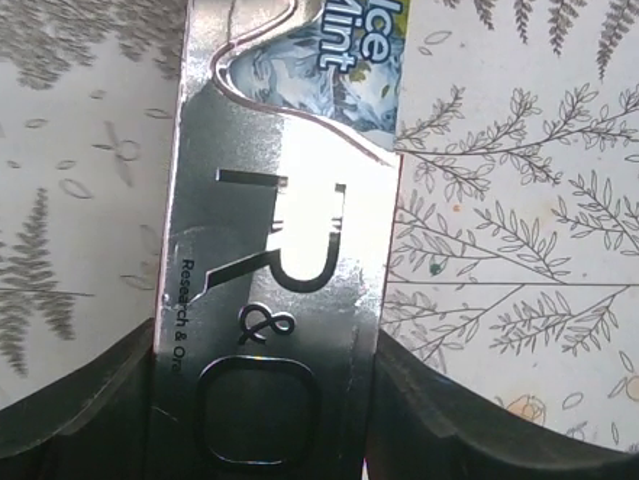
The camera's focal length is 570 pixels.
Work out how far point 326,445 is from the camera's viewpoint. Approx. 0.119 m
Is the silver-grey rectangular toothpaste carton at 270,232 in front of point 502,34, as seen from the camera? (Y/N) Y
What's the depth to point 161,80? Approx. 0.178 m
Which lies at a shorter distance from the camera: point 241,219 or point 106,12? Point 241,219
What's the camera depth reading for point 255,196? Approx. 0.120 m
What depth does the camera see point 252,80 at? Approx. 0.122 m
